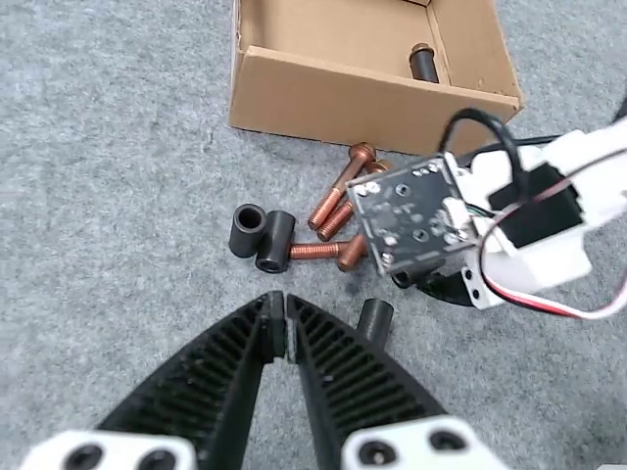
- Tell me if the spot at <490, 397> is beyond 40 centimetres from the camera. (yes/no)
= no
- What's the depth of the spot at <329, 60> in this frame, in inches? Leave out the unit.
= 13.2
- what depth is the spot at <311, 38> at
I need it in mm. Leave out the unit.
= 336
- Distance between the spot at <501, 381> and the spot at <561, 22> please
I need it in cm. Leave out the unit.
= 38.0
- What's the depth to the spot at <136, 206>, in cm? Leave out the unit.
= 24.7
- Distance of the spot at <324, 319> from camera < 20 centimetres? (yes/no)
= yes
